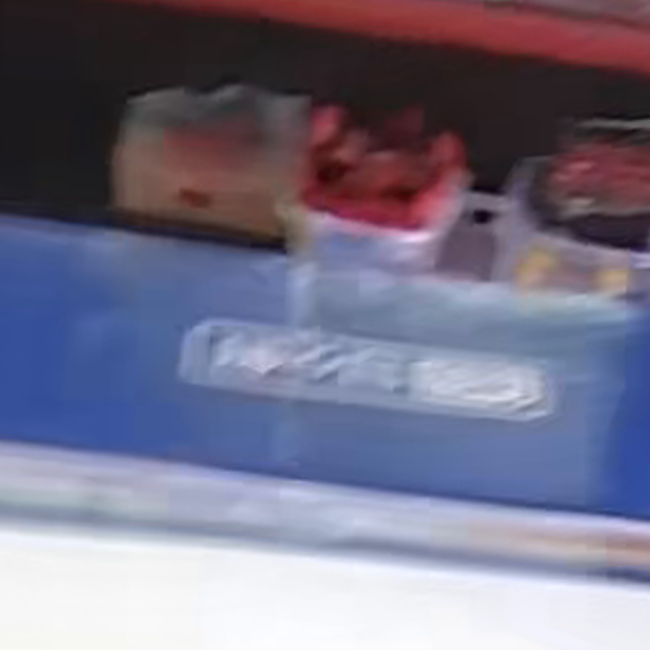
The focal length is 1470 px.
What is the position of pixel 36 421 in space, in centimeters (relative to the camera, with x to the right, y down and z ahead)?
(-10.6, 3.5, 53.4)

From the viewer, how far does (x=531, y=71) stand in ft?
6.11

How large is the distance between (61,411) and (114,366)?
27mm

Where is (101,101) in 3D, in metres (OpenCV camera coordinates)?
(-0.323, -0.320, 2.128)

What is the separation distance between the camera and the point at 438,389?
0.56m

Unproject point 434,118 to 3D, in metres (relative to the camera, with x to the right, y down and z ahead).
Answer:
(0.136, -0.257, 1.903)

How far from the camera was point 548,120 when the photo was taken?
1875 mm

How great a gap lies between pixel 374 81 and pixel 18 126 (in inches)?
22.36

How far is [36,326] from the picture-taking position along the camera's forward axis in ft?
1.80

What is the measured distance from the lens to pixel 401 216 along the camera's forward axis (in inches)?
73.72

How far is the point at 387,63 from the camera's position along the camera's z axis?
6.300ft

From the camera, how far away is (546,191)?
6.124 ft

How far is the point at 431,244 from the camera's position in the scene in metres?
1.86

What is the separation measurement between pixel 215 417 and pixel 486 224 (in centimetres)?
134.6

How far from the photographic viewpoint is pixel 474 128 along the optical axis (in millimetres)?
1876
